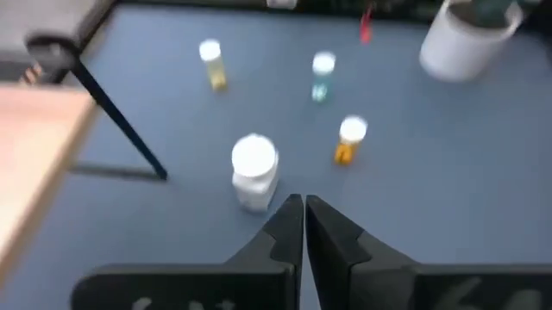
Is it accurate to tell a viewer of this photo that the orange bottle at pixel 354,128 sits on the right side of the white cap at pixel 254,151? yes
In the camera image, which one lacks the other on its left side: the white cap at pixel 254,151 or the orange bottle at pixel 354,128? the white cap
